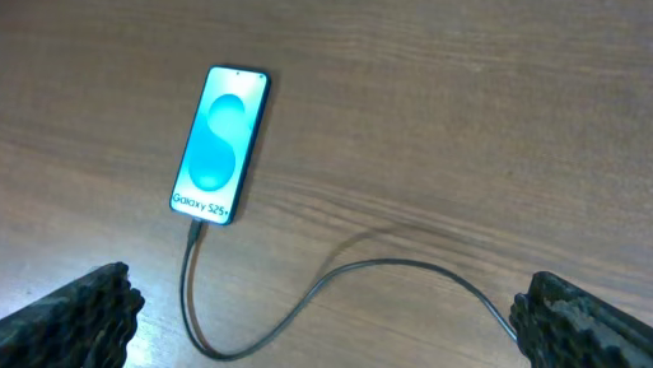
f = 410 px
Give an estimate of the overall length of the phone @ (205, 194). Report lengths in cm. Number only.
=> 15.8
